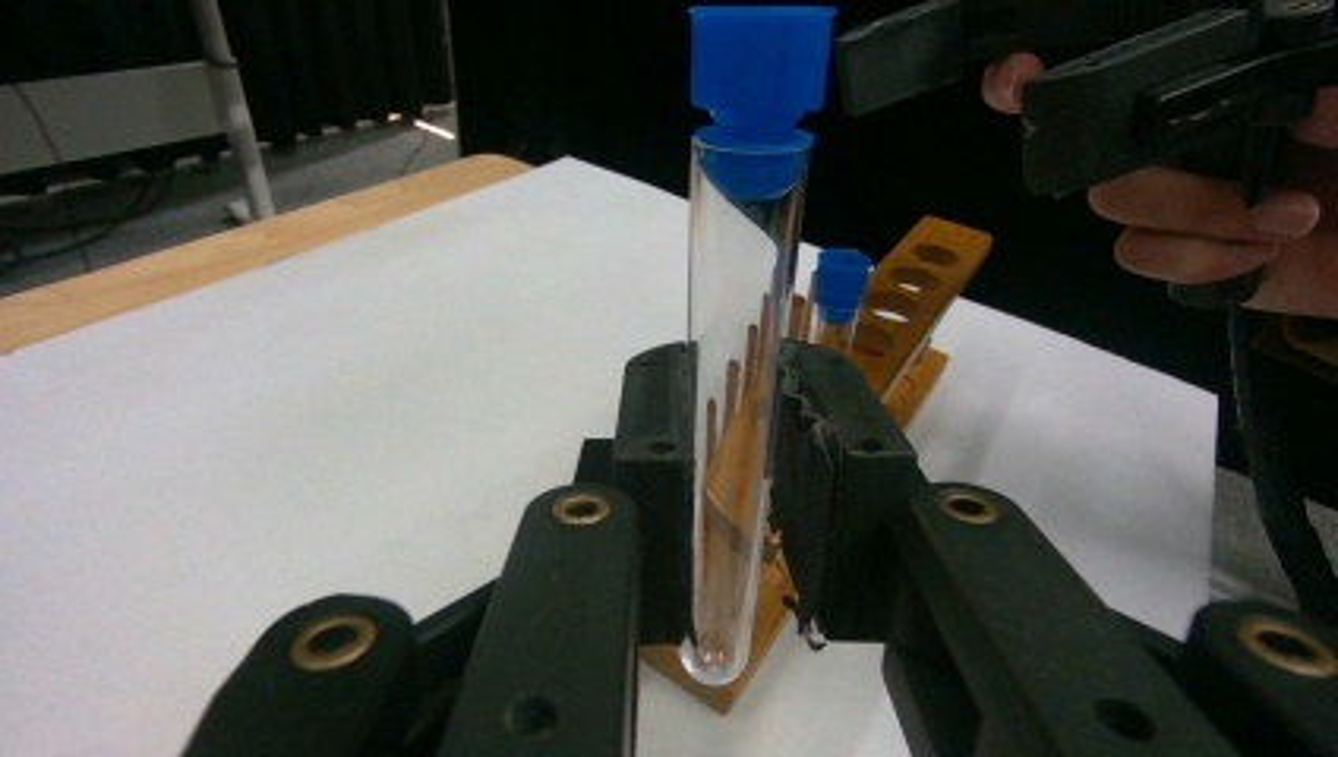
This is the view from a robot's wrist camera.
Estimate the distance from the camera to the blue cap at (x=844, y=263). around 20.8 cm
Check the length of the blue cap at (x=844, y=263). around 2.2 cm
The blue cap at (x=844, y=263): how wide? around 1.5 cm
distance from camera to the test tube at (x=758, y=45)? around 6.2 cm
